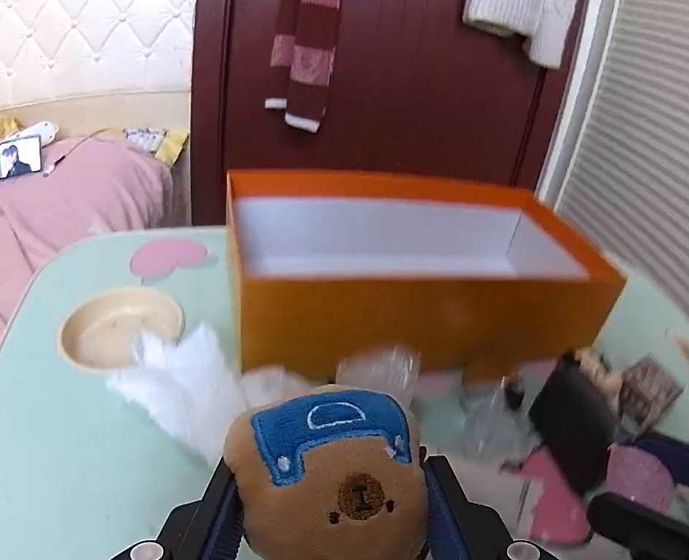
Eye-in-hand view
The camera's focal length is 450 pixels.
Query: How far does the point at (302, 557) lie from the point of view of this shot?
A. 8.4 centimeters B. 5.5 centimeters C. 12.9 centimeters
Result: A. 8.4 centimeters
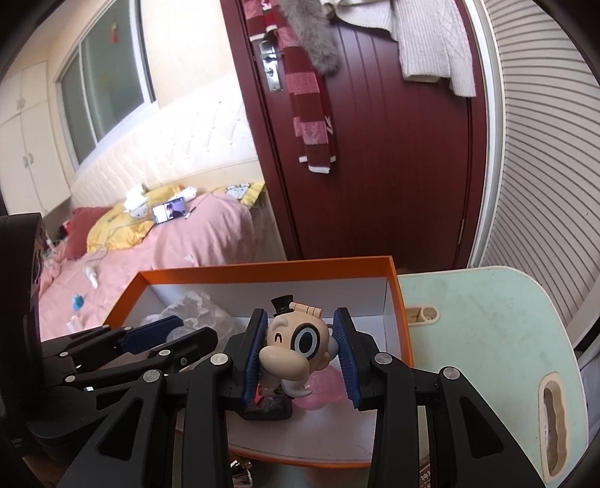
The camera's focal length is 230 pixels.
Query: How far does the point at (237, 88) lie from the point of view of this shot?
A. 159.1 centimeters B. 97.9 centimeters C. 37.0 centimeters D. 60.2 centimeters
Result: D. 60.2 centimeters
